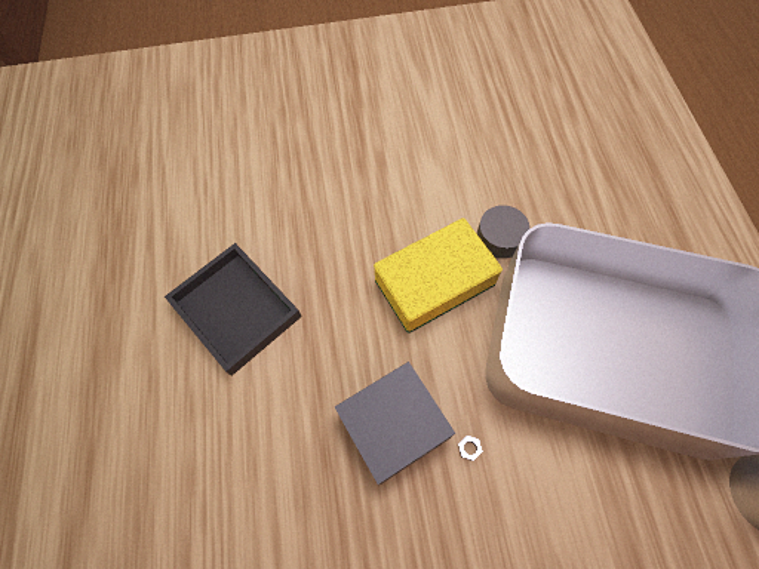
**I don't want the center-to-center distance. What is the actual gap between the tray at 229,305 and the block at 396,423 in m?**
0.103 metres

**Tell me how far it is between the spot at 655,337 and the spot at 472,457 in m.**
0.228 metres

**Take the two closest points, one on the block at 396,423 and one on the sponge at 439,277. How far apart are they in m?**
0.041 metres

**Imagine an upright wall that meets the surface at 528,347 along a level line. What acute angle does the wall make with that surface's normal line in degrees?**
0°

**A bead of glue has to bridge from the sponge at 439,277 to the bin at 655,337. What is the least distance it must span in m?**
0.007 metres

